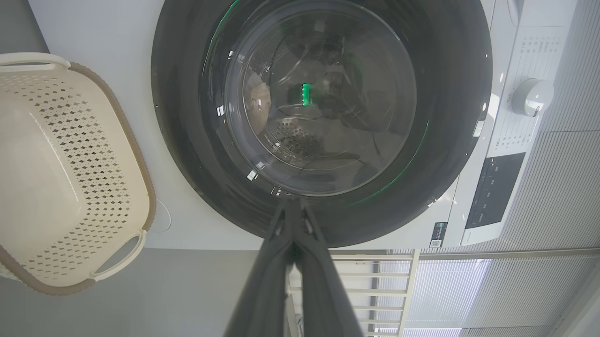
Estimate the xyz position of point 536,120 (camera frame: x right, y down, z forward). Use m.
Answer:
(0.419, -0.106, 0.386)

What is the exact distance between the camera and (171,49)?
1.065 ft

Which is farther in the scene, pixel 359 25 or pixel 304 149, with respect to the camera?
pixel 304 149

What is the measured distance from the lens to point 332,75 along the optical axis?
1.213 ft

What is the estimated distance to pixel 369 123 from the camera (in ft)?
1.244

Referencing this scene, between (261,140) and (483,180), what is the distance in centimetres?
43.0

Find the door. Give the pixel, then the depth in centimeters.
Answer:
(187,140), 36.4 centimeters

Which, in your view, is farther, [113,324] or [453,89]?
[113,324]

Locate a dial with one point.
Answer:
(532, 96)

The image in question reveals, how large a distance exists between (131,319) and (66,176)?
397mm

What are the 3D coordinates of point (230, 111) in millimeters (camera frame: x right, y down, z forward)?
(-125, -120, 400)

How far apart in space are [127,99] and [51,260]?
28.2cm

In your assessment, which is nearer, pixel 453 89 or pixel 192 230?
pixel 453 89

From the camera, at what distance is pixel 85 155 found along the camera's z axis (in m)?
0.391

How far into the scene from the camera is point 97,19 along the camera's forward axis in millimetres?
339

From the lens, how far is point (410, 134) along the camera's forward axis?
35.6 cm

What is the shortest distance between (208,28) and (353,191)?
13.37 inches

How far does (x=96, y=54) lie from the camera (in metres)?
0.359

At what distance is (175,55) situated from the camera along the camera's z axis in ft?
1.073
